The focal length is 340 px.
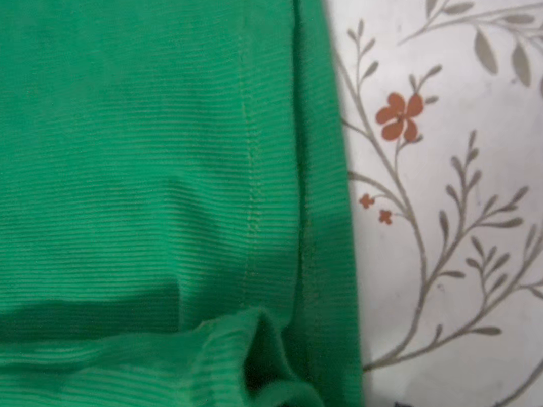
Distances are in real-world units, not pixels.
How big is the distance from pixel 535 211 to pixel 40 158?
0.495 ft

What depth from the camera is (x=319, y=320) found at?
96 millimetres

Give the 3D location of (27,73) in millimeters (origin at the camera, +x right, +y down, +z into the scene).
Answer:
(-77, -39, 134)

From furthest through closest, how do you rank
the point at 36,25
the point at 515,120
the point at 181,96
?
the point at 36,25
the point at 181,96
the point at 515,120

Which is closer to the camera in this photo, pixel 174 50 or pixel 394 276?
pixel 394 276

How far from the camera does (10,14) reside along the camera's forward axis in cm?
13.8

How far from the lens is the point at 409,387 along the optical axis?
0.087m

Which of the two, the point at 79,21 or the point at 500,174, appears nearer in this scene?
the point at 500,174

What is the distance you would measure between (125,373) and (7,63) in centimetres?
10.6

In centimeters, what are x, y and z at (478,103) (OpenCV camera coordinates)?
(5.4, -2.4, 8.1)

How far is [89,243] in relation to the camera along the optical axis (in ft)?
0.401

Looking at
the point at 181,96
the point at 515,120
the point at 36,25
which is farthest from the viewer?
the point at 36,25

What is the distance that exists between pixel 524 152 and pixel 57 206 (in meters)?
0.141

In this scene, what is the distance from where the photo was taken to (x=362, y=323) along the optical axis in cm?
9.3

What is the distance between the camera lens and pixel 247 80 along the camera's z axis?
0.337ft

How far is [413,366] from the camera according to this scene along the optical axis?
8.7 centimetres

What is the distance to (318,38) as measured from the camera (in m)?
0.097

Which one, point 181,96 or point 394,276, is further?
point 181,96

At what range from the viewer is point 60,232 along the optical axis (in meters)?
0.127

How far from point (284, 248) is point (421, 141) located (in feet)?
0.154

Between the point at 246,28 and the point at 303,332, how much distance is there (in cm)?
8.3

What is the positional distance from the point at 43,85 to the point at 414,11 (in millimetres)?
118

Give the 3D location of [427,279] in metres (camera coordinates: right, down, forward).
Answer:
(0.043, 0.019, 0.085)
